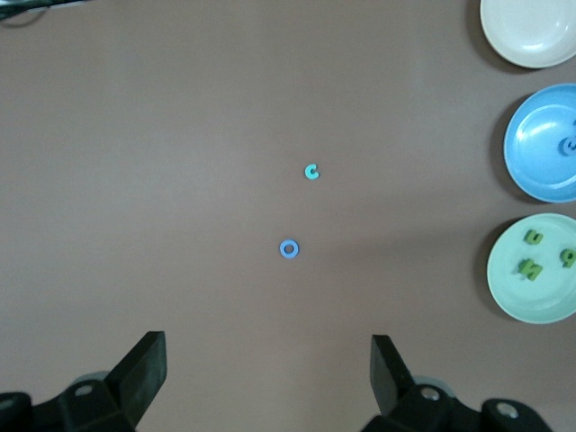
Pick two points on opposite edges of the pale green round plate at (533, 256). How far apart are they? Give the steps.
Physical span: about 19.2 cm
Opposite edges: (531, 216), (531, 322)
Span in the image = 322 - 216 = 106 px
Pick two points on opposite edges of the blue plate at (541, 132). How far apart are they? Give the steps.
Physical span: about 18.5 cm
Opposite edges: (540, 91), (540, 199)
Span in the image = 199 - 91 = 108 px
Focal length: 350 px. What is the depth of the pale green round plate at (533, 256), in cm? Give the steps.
Depth = focal length * physical span / span in the image = 350 * 19.2 / 106 = 63.4 cm
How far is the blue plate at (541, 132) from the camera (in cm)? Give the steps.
Depth = focal length * physical span / span in the image = 350 * 18.5 / 108 = 60.0 cm
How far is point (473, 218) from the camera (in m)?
0.63
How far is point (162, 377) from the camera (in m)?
0.15
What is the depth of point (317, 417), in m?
0.67
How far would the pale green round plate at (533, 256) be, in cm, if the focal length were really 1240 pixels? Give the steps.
Depth = focal length * physical span / span in the image = 1240 * 19.2 / 106 = 224.6 cm
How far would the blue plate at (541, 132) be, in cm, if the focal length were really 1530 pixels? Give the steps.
Depth = focal length * physical span / span in the image = 1530 * 18.5 / 108 = 262.1 cm
